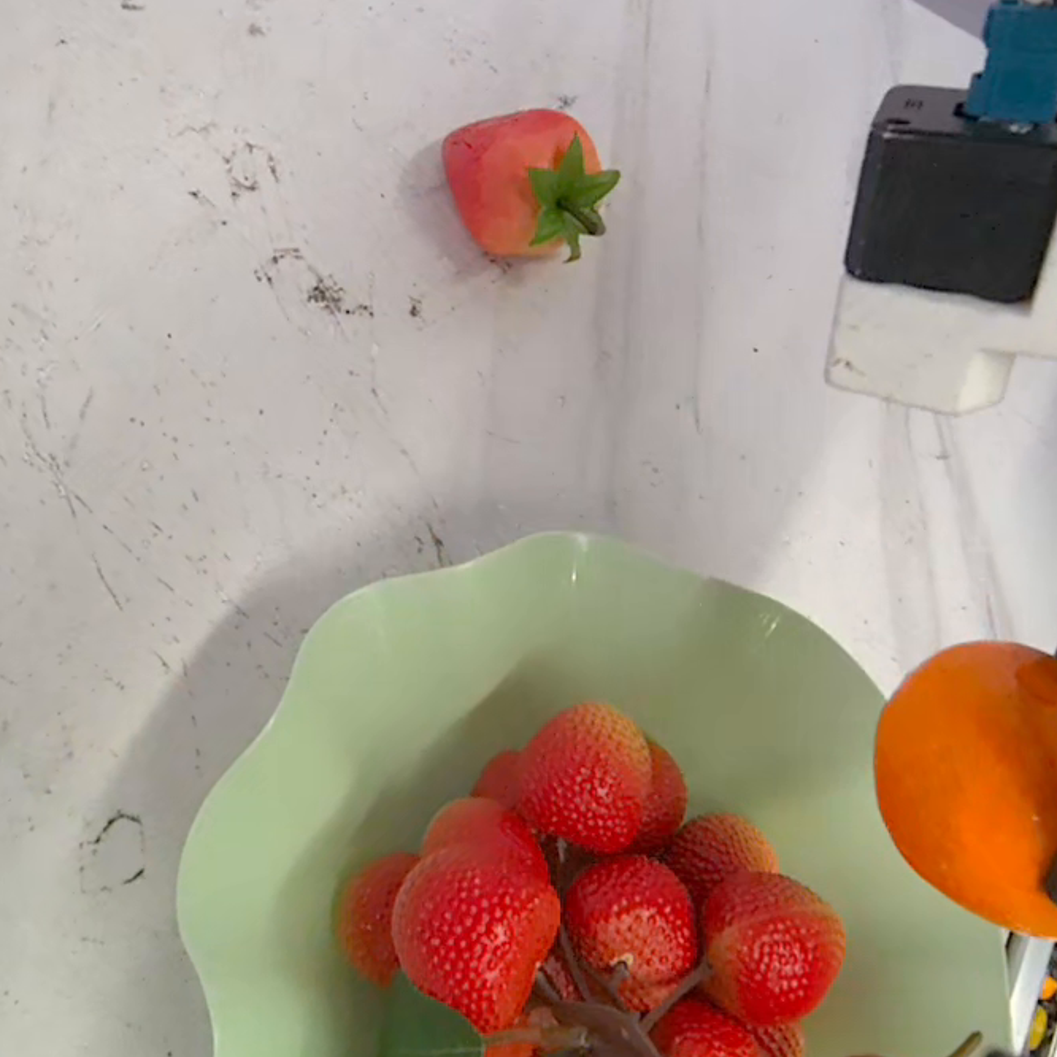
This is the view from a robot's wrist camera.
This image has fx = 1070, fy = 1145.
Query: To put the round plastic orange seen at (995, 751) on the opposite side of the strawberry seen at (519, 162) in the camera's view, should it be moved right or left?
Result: left
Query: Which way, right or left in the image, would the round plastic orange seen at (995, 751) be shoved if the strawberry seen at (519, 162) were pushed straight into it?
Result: right
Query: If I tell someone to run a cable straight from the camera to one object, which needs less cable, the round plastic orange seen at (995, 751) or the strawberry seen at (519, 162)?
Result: the round plastic orange
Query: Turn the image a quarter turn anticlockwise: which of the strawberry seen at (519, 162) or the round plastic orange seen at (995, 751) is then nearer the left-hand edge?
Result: the strawberry
